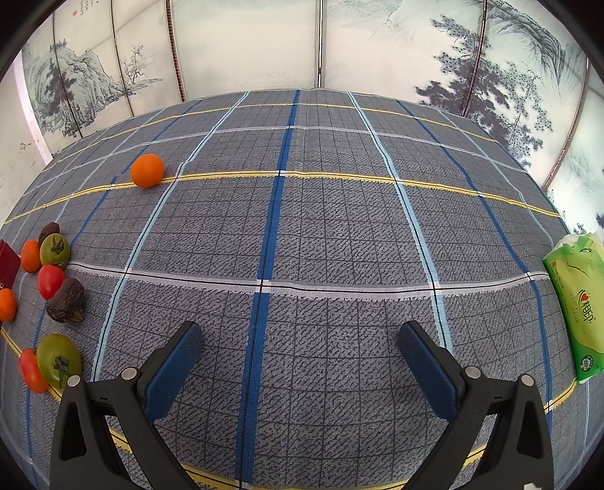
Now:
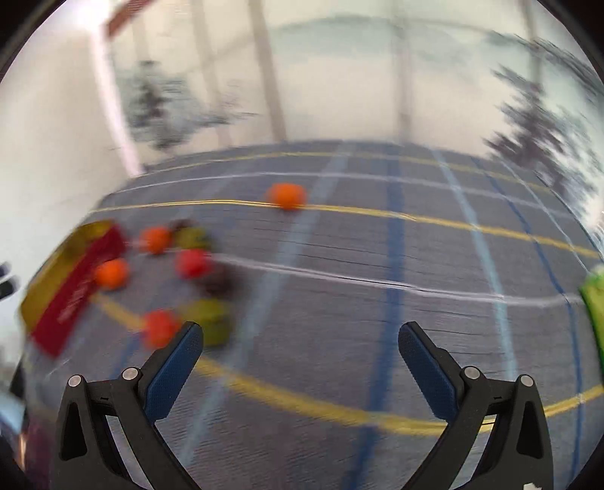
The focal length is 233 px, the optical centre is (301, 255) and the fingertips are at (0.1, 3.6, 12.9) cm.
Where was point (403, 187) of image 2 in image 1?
[300, 136]
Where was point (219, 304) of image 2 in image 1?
[64, 337]
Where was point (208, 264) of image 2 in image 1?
[58, 282]
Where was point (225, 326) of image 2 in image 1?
[67, 368]
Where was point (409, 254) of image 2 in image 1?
[295, 232]
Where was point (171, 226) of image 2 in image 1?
[40, 236]
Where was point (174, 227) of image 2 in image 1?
[40, 237]
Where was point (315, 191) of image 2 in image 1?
[188, 156]
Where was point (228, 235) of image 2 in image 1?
[87, 235]
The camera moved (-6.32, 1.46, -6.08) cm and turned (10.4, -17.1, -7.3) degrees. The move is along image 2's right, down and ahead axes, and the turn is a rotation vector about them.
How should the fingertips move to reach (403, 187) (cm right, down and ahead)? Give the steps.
In image 1: (300, 136)
Lens distortion: too large to triangulate
Depth ~ 30.4 cm
Right of the camera ~ 14.8 cm
Down from the camera ~ -9.9 cm
From the fingertips = (right, down, depth) - fingertips = (14.8, -9.9, 30.4) - (0.1, 3.6, 12.9) = (14.7, -13.5, 17.5) cm
If I closed now, would that point be between the fingertips? no
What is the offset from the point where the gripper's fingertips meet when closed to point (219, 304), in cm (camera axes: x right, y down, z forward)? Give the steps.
In image 1: (64, 337)
Lens distortion: too large to triangulate
Depth ~ 16.4 cm
Right of the camera ~ -6.1 cm
Down from the camera ~ 3.7 cm
From the fingertips = (right, down, depth) - fingertips = (-6.1, 3.7, 16.4) - (0.1, 3.6, 12.9) = (-6.2, 0.1, 3.5) cm
If I closed now, would that point be between the fingertips? no
